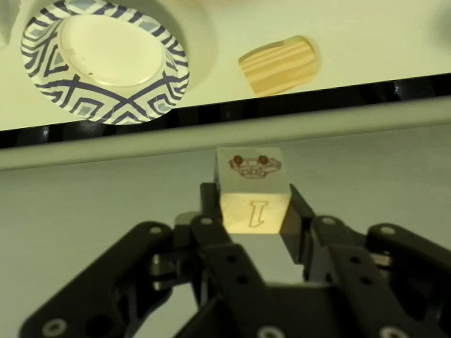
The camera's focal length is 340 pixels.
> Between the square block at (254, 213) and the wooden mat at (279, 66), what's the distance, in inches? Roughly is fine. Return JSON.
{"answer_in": 9}
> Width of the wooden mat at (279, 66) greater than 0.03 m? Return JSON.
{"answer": true}
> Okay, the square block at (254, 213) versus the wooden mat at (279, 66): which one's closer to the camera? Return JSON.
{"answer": "square block"}
